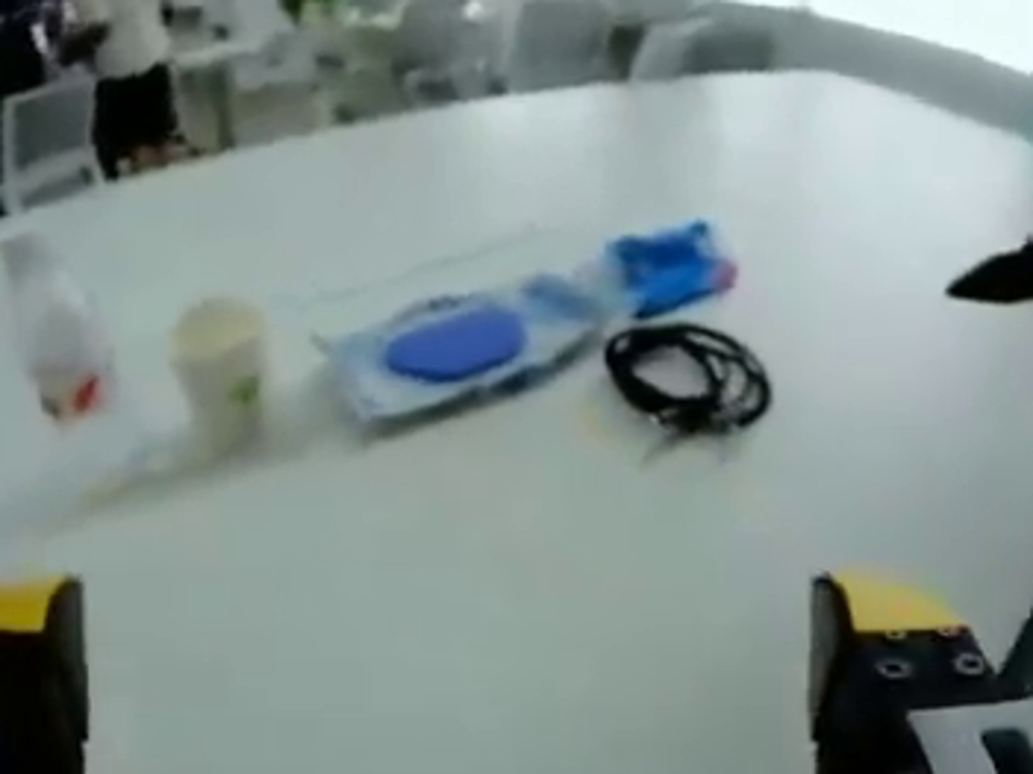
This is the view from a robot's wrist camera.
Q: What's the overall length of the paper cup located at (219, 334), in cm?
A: It measures roughly 10.1 cm.
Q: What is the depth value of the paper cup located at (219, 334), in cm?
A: 37.9 cm from the camera.
